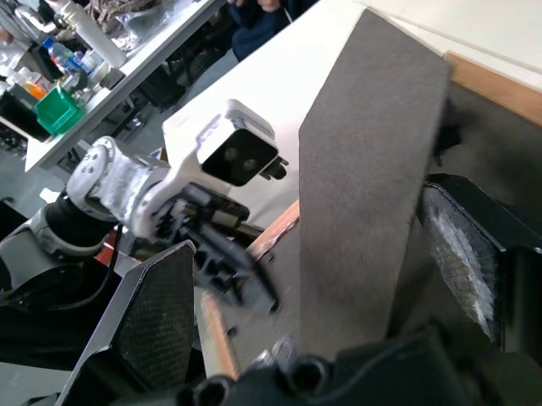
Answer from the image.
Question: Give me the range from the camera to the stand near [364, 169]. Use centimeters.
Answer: 10.1cm

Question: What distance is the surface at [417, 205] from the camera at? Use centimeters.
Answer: 8.8cm

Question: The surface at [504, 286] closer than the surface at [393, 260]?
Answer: yep

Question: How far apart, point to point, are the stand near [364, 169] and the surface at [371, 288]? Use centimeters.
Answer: 3.8cm

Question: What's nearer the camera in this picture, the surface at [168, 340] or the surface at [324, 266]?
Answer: the surface at [168, 340]

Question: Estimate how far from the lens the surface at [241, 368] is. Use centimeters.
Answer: 16.2cm

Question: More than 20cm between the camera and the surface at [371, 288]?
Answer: nope

